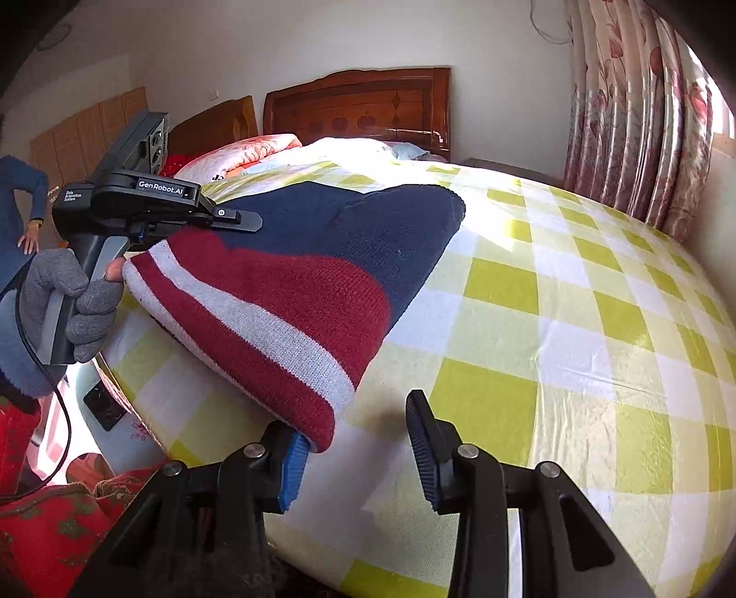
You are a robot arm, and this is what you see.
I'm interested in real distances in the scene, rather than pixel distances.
* **the spot at <262, 450> / the spot at <237, 428> distance:** 6cm
* **farther from lens, the spot at <592, 248> or the spot at <262, 450>:** the spot at <592, 248>
* **distance from camera to the spot at <389, 551>:** 8cm
* **spatial distance the spot at <389, 551> to the spot at <523, 260>:** 23cm
* **the spot at <528, 147> z-depth:** 120cm
* **camera depth of the spot at <569, 419>:** 11cm
* **3D distance between the spot at <569, 419> and the spot at <592, 248>:** 23cm
* **the spot at <237, 428> camera depth:** 13cm
